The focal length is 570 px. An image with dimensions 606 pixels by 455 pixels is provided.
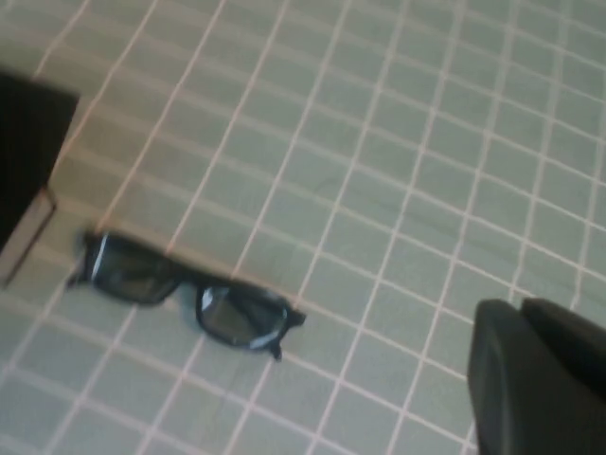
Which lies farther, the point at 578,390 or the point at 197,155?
the point at 197,155

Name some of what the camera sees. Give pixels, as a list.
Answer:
- glasses (242, 317)
- case (24, 161)

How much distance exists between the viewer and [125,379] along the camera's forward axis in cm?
38.9

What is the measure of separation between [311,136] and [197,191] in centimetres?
11.6

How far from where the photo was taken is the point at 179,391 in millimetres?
392

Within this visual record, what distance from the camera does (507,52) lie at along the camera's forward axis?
1.958 feet

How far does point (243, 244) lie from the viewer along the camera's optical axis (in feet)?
1.48

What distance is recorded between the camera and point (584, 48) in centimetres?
61.6

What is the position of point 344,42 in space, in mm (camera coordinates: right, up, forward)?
(42, 196, 571)

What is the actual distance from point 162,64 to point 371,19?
0.719 ft

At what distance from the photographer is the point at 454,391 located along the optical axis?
16.66 inches

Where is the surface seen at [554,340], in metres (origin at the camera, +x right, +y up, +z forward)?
(0.041, -0.016, 0.094)

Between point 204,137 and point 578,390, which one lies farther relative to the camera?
point 204,137

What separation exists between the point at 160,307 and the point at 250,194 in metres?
0.12

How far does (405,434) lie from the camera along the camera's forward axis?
0.40 m

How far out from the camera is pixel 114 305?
40.7cm

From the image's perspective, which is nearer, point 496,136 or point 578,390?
point 578,390

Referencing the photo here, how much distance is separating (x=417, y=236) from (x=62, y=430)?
299mm
